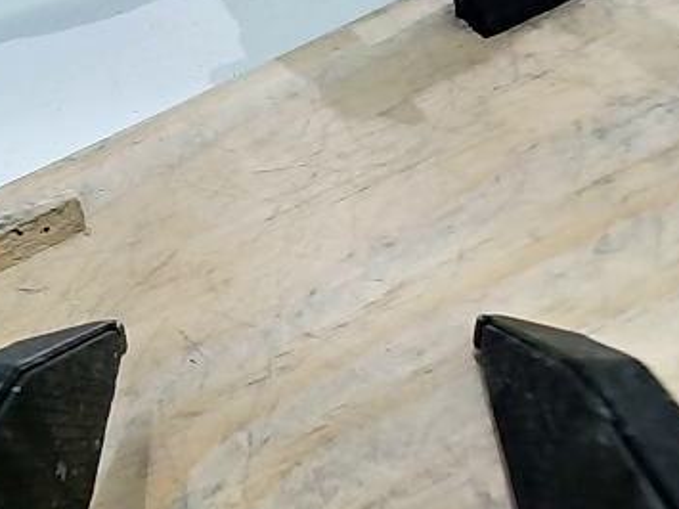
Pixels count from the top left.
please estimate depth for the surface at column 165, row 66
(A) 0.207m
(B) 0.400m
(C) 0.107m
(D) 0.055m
A
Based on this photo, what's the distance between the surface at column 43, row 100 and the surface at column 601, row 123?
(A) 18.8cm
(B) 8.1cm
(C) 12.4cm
A
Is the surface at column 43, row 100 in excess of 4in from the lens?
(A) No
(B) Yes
B
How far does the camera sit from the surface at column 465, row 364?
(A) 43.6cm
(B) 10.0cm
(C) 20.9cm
B
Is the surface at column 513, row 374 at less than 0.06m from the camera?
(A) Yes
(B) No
B
